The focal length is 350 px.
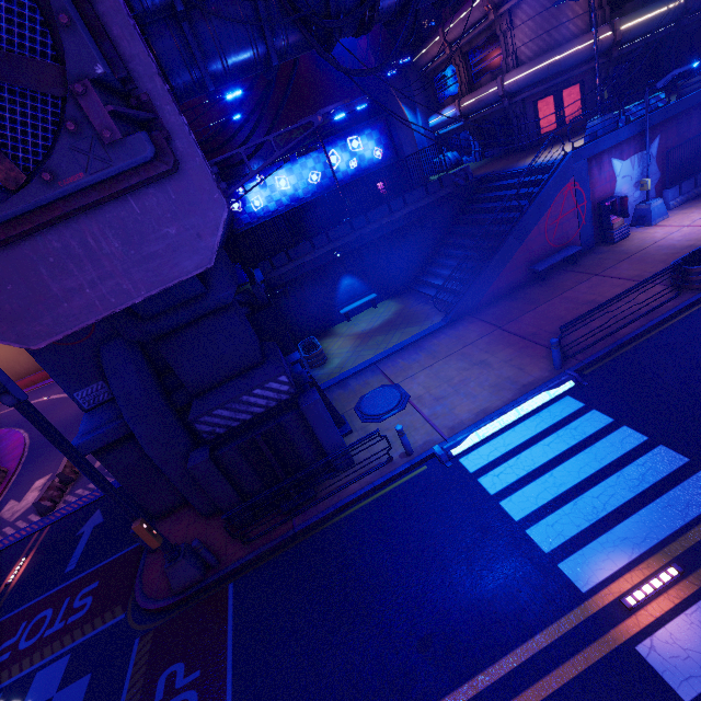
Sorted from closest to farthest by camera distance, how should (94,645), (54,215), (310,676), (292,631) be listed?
(54,215)
(310,676)
(292,631)
(94,645)

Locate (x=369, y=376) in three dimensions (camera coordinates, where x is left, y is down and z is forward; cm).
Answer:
(-83, 111, 1514)

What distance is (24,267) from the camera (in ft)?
17.4

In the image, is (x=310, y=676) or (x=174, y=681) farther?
(x=174, y=681)

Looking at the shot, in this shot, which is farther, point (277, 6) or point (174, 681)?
point (174, 681)

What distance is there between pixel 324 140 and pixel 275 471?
73.1ft

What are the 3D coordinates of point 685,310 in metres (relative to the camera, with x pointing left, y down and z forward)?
(-10.84, -1.30, 11.36)

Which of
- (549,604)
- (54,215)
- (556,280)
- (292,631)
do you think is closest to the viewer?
(54,215)

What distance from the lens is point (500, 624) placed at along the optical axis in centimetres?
637

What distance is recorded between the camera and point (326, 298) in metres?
20.9

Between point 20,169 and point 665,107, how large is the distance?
23433mm

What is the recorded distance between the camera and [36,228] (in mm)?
4938

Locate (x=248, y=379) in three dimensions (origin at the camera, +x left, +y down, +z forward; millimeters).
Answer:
(2881, 816, 9859)

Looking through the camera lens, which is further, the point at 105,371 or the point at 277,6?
the point at 105,371

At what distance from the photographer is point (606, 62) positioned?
67.8 ft

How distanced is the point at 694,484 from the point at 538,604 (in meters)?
4.06

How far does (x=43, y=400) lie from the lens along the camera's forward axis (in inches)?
1457

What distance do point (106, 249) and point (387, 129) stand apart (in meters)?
24.7

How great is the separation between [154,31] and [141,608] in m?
13.7

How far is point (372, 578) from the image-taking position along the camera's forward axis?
7949 mm

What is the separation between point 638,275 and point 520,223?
16.3 feet

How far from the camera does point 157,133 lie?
15.2ft

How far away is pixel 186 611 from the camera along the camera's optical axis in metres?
9.07
